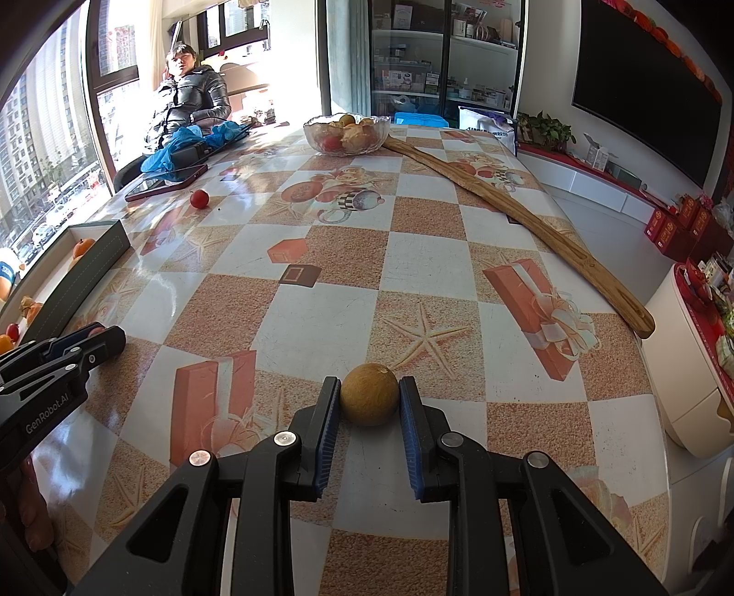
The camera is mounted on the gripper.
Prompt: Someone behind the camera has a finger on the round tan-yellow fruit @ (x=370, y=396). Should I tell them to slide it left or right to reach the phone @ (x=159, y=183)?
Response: left

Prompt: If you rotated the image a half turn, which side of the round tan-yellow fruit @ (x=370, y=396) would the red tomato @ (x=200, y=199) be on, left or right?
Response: right

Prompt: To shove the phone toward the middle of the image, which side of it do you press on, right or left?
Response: left

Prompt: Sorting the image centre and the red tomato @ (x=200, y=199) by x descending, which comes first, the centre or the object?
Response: the centre

